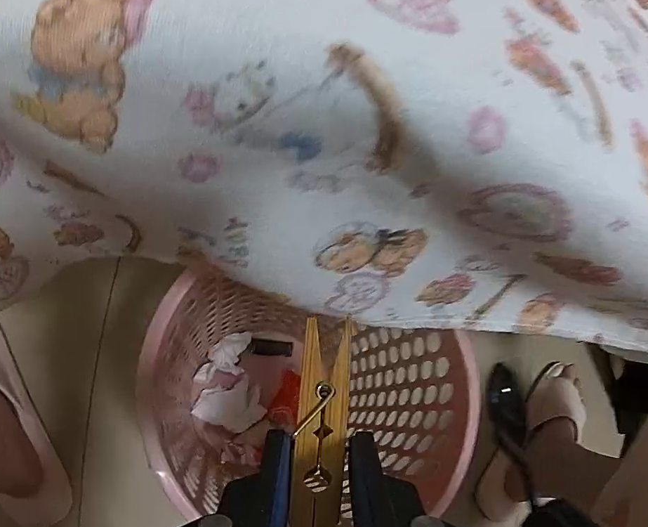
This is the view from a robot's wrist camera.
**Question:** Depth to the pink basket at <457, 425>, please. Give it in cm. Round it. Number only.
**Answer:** 30

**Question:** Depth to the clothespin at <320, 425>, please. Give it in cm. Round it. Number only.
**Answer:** 12

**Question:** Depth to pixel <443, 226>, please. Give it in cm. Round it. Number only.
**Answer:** 13

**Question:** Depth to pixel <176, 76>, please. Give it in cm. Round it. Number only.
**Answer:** 7

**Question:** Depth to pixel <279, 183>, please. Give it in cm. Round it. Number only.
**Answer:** 10

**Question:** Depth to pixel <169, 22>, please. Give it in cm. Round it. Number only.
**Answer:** 7

